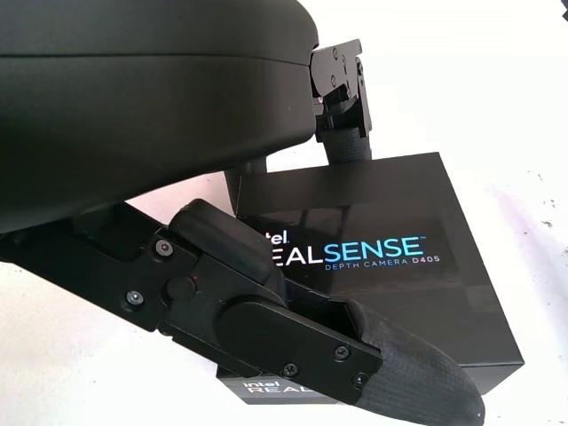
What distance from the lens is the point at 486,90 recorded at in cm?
25.0

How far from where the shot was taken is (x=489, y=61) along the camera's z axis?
262mm

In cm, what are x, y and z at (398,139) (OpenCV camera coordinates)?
(7.6, -4.6, 23.0)

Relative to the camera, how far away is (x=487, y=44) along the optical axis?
0.269 m

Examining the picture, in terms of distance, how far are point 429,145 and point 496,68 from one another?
96 mm

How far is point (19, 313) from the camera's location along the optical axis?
0.182 m

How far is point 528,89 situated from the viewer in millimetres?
252

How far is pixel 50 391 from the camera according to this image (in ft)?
0.545

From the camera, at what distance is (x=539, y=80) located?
0.839ft

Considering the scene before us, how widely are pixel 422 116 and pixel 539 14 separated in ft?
0.510

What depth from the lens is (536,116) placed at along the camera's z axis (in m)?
0.242

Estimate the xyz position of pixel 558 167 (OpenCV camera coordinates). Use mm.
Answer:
(175, -27, 219)

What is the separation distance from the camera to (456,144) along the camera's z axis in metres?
0.230

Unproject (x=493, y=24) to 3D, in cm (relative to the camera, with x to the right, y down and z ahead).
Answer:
(17.0, -15.0, 27.8)
